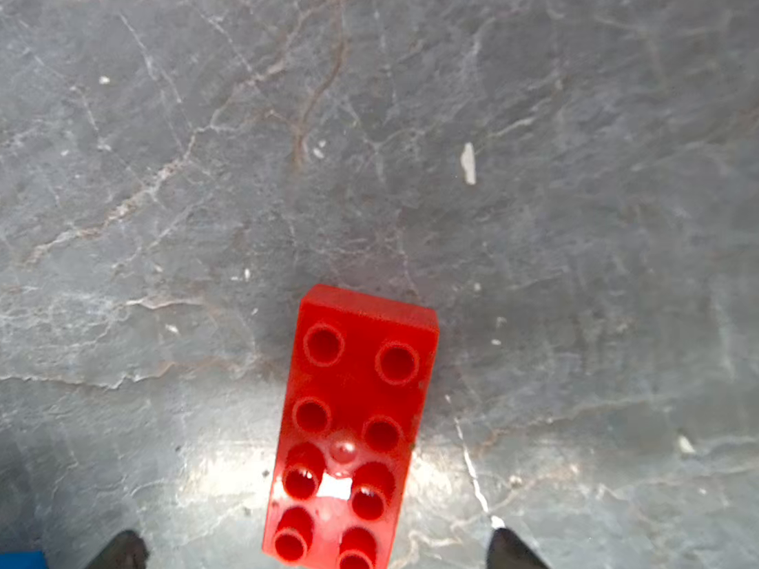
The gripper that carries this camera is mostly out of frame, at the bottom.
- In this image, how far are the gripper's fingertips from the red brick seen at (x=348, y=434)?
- 0.02 metres
